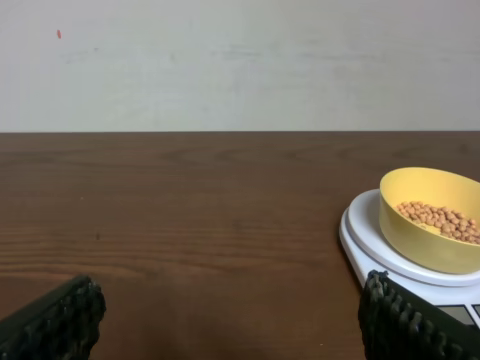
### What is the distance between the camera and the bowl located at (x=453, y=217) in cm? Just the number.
32.7

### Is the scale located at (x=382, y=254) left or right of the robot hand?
right

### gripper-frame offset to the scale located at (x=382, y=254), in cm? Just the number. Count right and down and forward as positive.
13.8, 12.1, 16.9

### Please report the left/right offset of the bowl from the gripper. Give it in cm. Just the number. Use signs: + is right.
22.3

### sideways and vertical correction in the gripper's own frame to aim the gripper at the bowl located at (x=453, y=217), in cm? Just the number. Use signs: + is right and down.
22.3, 10.5

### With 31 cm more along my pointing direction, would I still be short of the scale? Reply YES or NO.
NO

